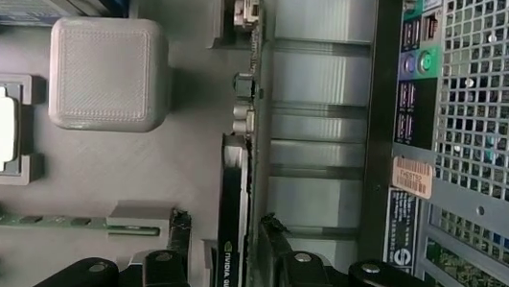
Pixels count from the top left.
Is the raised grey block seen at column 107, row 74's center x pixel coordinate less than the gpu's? Yes.
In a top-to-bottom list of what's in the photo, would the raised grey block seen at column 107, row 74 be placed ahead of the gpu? Yes.
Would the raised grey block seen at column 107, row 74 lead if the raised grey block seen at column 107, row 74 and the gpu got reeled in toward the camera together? Yes.
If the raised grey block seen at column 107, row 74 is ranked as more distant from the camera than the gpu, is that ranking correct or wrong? Wrong.
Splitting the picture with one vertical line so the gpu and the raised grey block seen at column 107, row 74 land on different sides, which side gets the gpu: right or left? Right.
